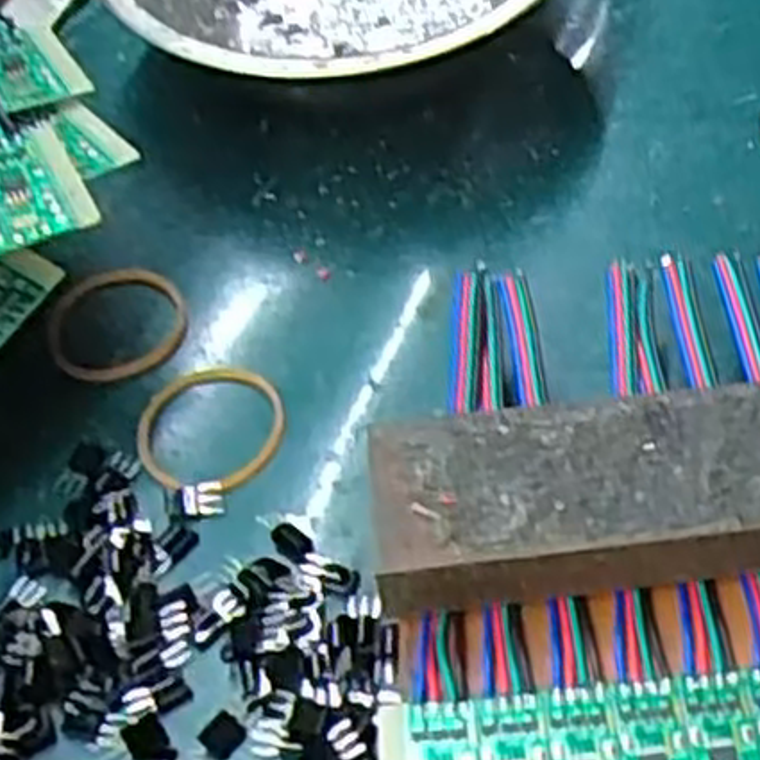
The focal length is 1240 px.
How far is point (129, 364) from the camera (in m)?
0.290
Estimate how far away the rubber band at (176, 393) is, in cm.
27.3
